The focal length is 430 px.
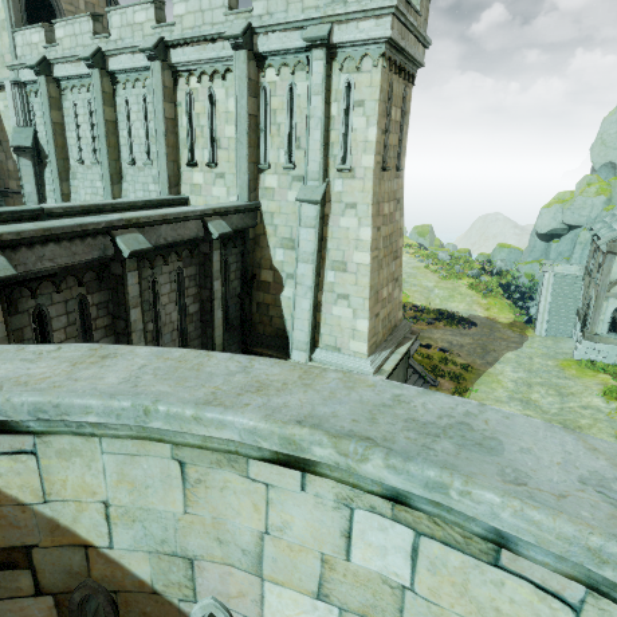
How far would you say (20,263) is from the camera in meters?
7.97

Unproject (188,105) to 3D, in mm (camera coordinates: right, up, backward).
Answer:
(-4373, 7358, -15153)

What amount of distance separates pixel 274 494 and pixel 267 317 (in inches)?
515

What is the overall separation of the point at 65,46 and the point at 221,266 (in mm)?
12283

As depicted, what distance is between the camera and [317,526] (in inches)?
103

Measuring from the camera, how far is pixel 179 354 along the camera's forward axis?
10.3ft

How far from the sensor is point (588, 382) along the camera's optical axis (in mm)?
25466

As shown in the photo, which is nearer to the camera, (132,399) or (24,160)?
(132,399)

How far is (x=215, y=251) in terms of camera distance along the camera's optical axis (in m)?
12.9

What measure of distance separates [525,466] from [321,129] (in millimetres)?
12383

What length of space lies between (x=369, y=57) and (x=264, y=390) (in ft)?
40.0

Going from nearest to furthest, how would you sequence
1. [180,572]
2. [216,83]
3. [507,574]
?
[507,574], [180,572], [216,83]

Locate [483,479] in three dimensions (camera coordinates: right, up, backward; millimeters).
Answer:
(799, -785, -2040)

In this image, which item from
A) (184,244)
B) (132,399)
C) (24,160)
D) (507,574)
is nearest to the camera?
(507,574)

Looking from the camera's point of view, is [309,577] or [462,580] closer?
[462,580]

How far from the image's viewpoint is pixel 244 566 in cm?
294

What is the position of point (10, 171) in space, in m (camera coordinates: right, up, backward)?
(-14.99, 6.90, -20.58)

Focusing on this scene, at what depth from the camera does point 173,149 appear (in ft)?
51.7

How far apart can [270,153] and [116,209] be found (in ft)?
17.6

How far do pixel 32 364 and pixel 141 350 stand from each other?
0.72 metres

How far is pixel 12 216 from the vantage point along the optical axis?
1056 centimetres

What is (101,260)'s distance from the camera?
32.1ft

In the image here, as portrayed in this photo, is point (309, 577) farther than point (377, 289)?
No
